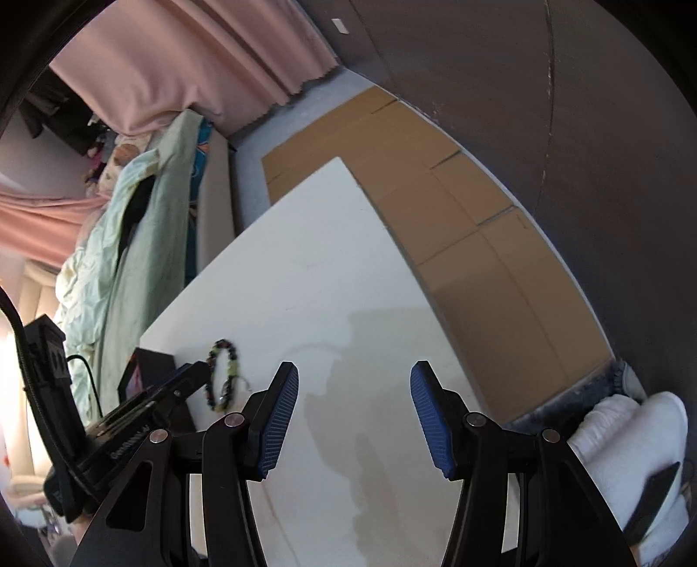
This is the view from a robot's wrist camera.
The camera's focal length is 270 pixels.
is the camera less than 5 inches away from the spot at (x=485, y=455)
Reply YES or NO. YES.
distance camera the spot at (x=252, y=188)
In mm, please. 1097
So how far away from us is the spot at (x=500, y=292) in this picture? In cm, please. 53.8
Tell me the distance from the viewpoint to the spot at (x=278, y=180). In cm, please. 102.3
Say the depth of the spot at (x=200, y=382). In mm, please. 178
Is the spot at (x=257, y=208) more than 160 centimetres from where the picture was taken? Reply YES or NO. NO.
